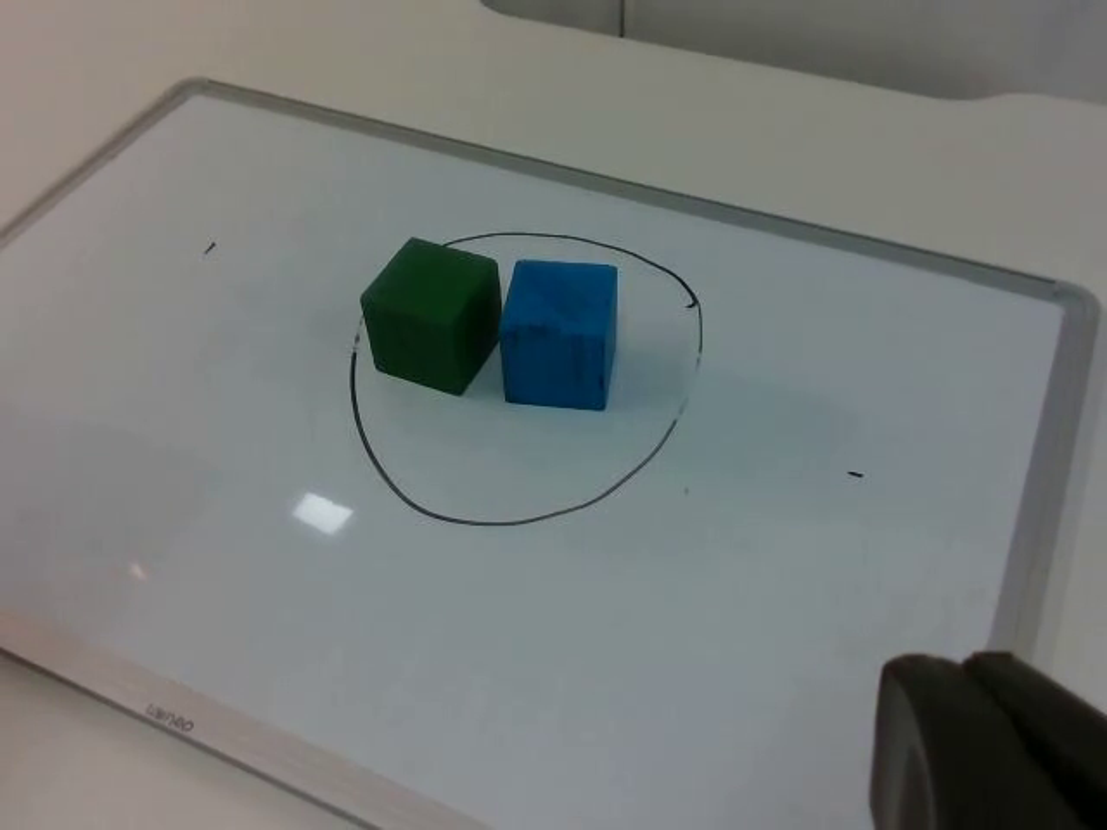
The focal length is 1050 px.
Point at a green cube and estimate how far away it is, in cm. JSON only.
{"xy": [433, 303], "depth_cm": 48.9}
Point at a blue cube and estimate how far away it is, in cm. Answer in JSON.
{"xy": [563, 303], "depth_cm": 48.2}
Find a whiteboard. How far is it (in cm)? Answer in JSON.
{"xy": [843, 410], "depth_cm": 50.4}
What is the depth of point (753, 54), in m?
0.78
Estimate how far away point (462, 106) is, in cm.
70.1
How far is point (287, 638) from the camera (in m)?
0.43
